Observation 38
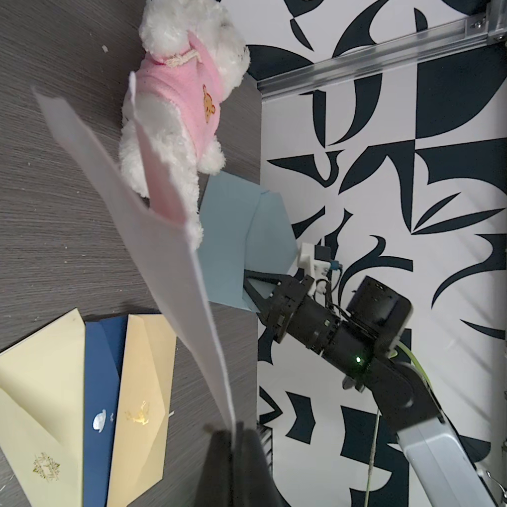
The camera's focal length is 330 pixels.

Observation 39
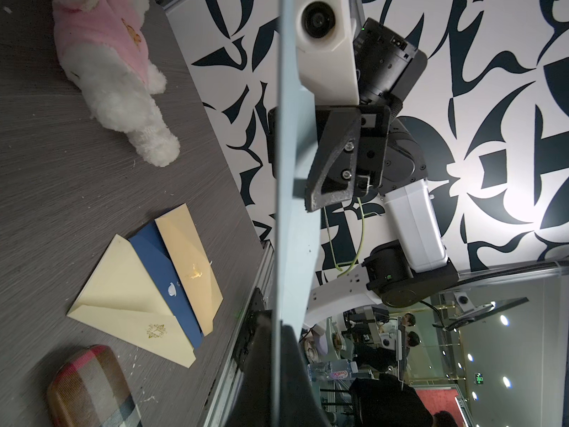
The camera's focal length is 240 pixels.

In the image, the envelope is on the left.
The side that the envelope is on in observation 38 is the left.
